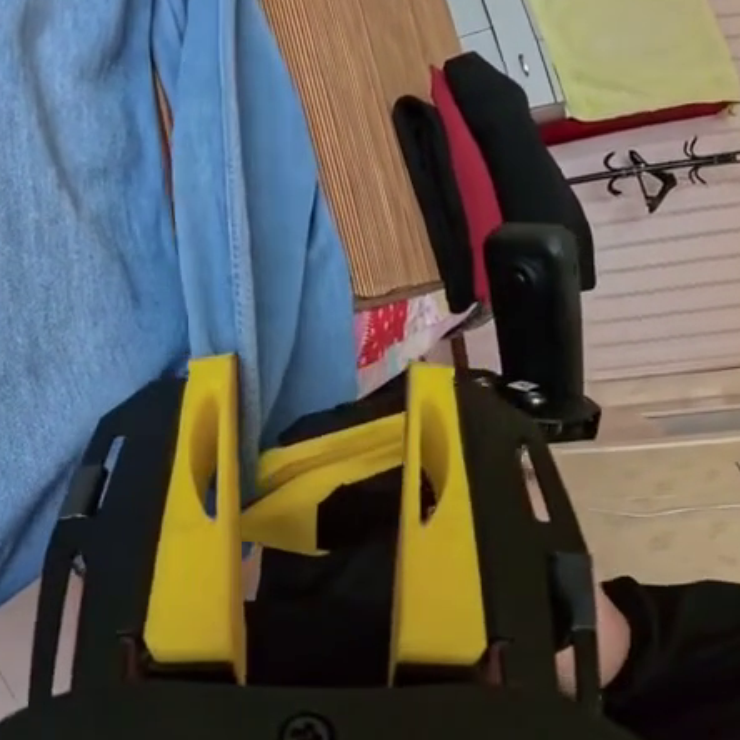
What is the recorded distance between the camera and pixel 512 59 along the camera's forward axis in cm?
191.6

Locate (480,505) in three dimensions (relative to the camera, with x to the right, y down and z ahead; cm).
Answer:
(2.1, 2.5, 8.5)

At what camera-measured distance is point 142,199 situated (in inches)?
9.22

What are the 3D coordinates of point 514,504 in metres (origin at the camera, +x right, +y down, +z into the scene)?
(0.028, 0.025, 0.086)

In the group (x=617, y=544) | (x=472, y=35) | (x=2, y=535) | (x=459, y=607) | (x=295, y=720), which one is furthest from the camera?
(x=472, y=35)

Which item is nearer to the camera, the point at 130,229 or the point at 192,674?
the point at 192,674

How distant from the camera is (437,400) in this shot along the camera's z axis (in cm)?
10.7

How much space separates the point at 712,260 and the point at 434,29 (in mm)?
2208

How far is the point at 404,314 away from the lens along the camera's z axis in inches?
21.90

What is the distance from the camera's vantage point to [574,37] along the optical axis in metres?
1.881

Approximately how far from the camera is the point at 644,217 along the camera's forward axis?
7.613 ft

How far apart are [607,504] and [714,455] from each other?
1.722 feet

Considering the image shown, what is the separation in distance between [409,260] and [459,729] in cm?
56.8

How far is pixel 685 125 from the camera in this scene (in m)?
1.991

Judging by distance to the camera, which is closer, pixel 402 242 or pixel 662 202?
pixel 402 242

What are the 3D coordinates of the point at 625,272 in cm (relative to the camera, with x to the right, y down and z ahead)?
(148.2, -55.7, 248.0)

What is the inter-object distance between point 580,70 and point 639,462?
184.0cm

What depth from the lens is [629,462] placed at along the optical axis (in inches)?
69.79

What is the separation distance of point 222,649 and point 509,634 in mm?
43

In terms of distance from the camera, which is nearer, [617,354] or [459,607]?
[459,607]

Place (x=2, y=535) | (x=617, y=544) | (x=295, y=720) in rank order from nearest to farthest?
(x=295, y=720) → (x=2, y=535) → (x=617, y=544)

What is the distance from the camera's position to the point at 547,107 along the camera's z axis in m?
1.968

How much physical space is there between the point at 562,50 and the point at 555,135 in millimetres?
459
